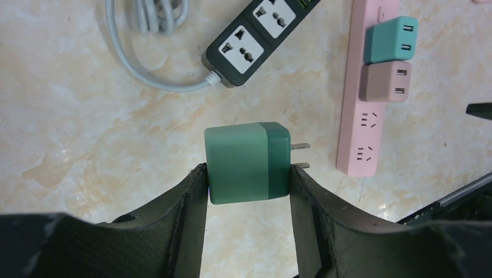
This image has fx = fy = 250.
If a spotlight crossed the photo starting at the left edge, would it light the teal adapter at (392, 39) after or before lighting the centre?

After

If the black power strip at (255, 40) slid steadily leftward across the picture while the pink power strip at (365, 110) stayed put, would their side-to-side gap shrink at first?

No

With x increasing toward the image's left edge, which of the pink power strip at (365, 110) or the green plug adapter at (247, 159) has the larger x?

The green plug adapter

Would 'it's to the right of the brownish-pink adapter at (384, 83)' be a correct hint for locating the green plug adapter at (247, 159) in this photo?

No

If this picture were rotated 180 degrees, would the black power strip at (255, 40) end up to the right or left of the teal adapter at (392, 39)?

Right

If you slide a sheet of paper down over the printed photo from its top edge, which of the brownish-pink adapter at (384, 83) or the green plug adapter at (247, 159) gets hidden first?

The brownish-pink adapter

